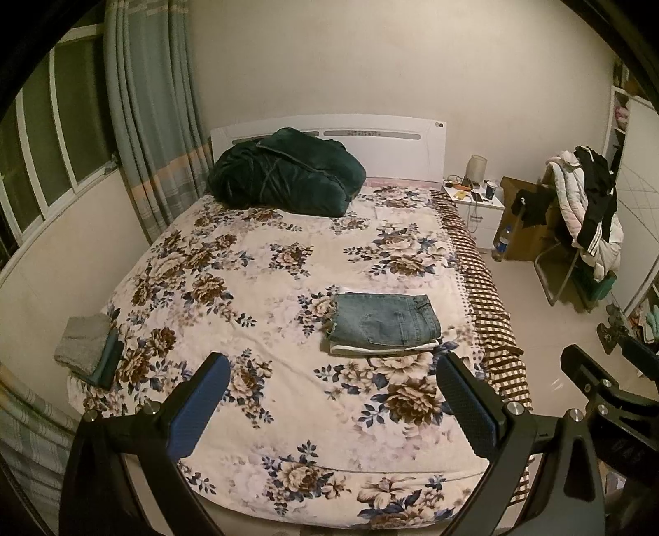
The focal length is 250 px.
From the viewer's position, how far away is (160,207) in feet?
4.577

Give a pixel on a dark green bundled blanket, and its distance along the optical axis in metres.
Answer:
(284, 177), 1.322 metres

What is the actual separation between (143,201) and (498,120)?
2602mm

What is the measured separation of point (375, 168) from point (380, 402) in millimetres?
1631

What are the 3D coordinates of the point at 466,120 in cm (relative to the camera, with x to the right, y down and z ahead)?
(101.4, -119.7, 141.5)

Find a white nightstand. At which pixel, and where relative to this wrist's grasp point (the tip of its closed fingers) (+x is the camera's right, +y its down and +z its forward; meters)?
(478, 206), offset (1.062, -0.563, 1.423)

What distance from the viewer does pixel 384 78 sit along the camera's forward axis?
4.351 ft

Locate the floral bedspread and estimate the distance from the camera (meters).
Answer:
[268, 268], 1.026 meters

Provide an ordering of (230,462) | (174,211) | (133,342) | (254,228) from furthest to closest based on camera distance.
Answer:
(174,211), (254,228), (133,342), (230,462)

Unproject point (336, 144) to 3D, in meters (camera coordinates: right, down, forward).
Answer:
(0.034, -0.932, 1.572)

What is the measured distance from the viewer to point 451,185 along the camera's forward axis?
1701 millimetres

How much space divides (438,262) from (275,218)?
860 millimetres

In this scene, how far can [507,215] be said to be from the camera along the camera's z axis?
1616 millimetres

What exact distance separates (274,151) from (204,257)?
0.742 meters

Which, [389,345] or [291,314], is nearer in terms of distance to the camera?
[389,345]

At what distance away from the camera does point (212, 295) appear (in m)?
0.920

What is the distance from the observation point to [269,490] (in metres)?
0.456

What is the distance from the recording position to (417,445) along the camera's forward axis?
0.517 metres

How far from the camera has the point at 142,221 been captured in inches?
51.31

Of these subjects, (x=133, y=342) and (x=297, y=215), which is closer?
(x=133, y=342)
